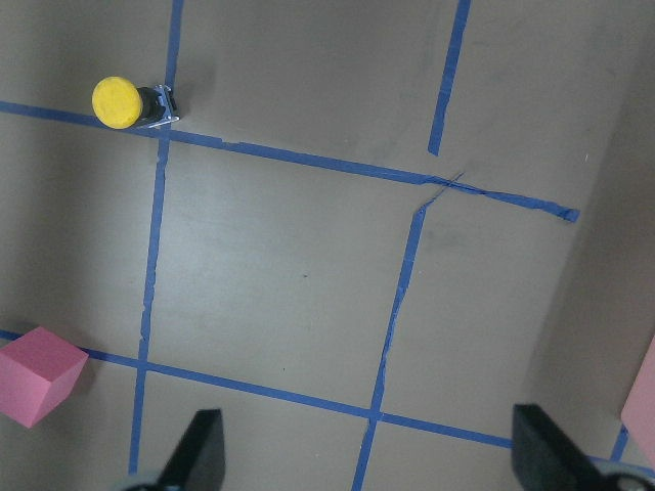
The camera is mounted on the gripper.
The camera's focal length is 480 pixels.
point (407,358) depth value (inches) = 18
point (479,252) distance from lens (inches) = 17
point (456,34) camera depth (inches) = 16
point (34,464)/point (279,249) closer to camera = point (279,249)
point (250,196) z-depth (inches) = 18
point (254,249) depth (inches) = 18
